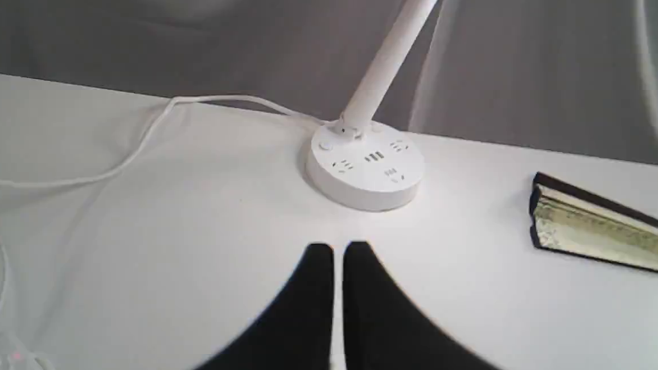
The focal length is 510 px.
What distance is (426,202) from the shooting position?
0.62 meters

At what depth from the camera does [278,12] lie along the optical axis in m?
1.35

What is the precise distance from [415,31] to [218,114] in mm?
294

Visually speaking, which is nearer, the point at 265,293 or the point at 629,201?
the point at 265,293

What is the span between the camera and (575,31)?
54.14 inches

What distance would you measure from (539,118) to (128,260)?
134.9 centimetres

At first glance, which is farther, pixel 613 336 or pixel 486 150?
pixel 486 150

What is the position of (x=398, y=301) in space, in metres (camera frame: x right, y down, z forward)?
(0.012, 0.020, 0.089)

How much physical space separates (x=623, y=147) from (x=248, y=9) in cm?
120.9

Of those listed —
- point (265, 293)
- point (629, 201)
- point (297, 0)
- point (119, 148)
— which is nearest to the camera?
point (265, 293)

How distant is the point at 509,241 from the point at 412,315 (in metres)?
0.54

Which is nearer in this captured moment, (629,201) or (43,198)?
(43,198)

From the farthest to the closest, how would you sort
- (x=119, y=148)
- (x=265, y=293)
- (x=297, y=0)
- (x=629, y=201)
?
1. (x=297, y=0)
2. (x=629, y=201)
3. (x=119, y=148)
4. (x=265, y=293)

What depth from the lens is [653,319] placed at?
548mm

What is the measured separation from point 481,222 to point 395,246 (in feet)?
0.40

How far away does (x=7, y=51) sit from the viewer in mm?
1443

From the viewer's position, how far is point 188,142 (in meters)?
0.62

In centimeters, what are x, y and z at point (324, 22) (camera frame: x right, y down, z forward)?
(-1.3, -43.8, 136.1)

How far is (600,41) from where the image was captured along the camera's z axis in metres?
1.39

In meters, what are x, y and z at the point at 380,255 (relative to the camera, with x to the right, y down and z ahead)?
(0.054, 0.074, 0.543)

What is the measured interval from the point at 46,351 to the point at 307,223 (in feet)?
0.86

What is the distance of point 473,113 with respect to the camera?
4.957ft

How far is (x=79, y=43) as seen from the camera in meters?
1.42
